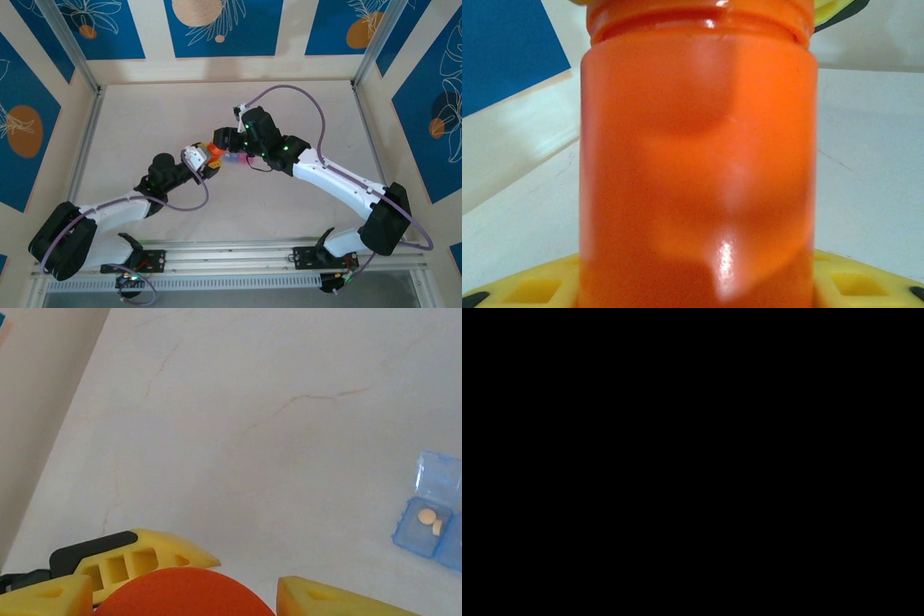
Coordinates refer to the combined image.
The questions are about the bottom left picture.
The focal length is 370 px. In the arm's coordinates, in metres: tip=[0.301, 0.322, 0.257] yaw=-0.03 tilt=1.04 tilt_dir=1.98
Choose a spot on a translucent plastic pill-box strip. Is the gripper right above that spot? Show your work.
Translucent plastic pill-box strip: at (442, 475)
Going straight down, the gripper lands at: (186, 592)
Error right in the picture ≈ 0.066 m
Error up in the picture ≈ 0.098 m
Picture right, in the arm's axes = (cos(yaw), sin(yaw)) = (cos(-0.03), sin(-0.03)) = (1.000, -0.030)
Picture up, in the arm's axes = (-sin(yaw), cos(yaw)) = (0.030, 1.000)
Move = error right * picture right + error up * picture up = 0.066 * (1.000, -0.030) + 0.098 * (0.030, 1.000) = (0.069, 0.096) m
Goal = tip + move = (0.301, 0.322) + (0.069, 0.096) = (0.370, 0.418) m
Length of the move = sqrt(0.069^2 + 0.096^2) = 0.118 m
Lined up (within 0.02 m)? 0.118 >= 0.02, so no
